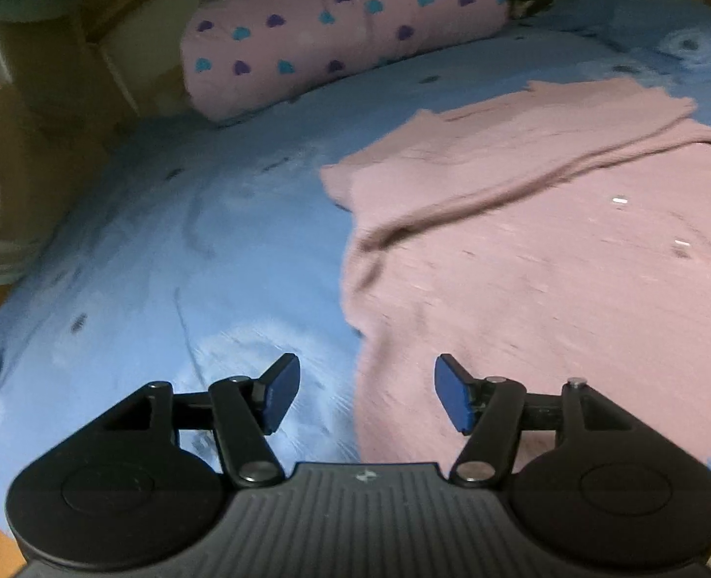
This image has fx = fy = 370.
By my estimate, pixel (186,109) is 1.33 m from the camera.
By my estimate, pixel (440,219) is 0.28 m from the camera.
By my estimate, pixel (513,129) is 0.33 m from the camera.
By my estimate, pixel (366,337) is 0.21 m from the camera.
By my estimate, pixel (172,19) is 1.04 m from the camera.
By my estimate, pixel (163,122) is 1.29 m from the camera.
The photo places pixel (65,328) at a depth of 0.44 m.
